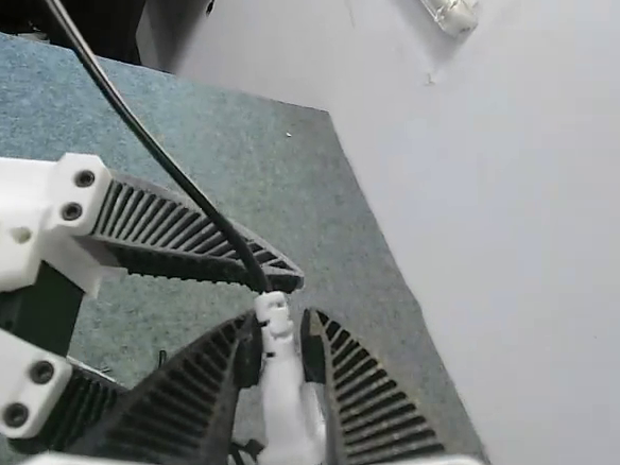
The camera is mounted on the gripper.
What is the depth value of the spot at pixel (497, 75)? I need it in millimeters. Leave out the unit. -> 583
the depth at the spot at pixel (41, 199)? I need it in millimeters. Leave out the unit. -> 133
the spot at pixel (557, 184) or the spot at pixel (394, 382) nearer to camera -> spot at pixel (394, 382)
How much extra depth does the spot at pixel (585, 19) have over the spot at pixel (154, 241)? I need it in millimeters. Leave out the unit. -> 364
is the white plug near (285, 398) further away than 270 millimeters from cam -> No
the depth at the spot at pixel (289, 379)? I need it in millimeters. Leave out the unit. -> 114
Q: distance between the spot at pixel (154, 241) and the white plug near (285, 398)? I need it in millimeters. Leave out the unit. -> 61
